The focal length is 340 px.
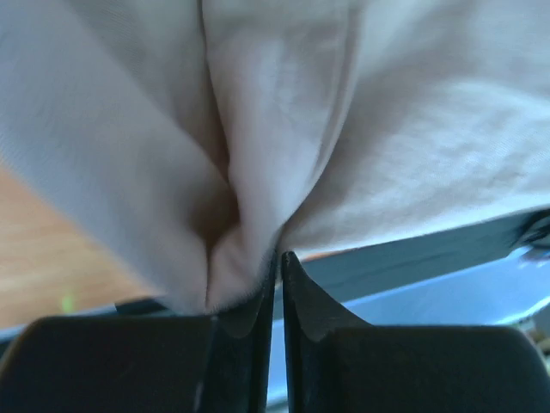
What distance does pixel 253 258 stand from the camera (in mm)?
137

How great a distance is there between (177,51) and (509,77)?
0.183 metres

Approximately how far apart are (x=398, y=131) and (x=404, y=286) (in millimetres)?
317

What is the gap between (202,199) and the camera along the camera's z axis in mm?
166

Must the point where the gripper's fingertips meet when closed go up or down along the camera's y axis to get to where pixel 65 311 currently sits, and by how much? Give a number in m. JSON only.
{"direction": "down", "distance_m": 0.066}

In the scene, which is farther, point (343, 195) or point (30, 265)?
point (30, 265)

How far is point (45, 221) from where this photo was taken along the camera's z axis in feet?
0.675

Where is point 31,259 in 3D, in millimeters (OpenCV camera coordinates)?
(-169, 34, 225)

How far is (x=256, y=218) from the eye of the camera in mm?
149

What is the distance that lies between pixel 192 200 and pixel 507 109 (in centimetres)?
19.3

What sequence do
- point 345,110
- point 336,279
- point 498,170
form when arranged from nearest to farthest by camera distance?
point 345,110, point 498,170, point 336,279

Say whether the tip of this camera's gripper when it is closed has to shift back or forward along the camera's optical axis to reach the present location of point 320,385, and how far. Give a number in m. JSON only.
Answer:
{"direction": "back", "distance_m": 0.111}

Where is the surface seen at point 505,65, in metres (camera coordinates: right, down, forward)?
(0.127, -0.081, 0.187)

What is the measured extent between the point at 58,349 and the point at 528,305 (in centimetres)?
96.7

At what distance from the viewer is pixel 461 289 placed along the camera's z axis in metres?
0.538

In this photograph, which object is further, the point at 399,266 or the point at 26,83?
the point at 399,266

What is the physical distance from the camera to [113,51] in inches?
5.29

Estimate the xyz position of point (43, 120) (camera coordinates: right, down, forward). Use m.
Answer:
(-0.090, -0.034, 0.126)

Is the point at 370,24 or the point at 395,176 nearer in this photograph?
the point at 370,24

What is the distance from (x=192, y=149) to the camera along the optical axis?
0.159 meters

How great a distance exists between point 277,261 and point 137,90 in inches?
3.72

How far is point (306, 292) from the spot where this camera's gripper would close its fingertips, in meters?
0.056

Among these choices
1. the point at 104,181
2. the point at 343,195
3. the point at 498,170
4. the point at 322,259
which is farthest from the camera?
the point at 322,259

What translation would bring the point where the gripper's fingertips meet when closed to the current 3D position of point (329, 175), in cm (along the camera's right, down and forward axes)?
(2.9, -3.9, 4.1)

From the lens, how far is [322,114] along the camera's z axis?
0.164 meters

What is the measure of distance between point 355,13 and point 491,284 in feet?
1.868

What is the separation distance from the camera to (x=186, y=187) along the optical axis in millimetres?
161
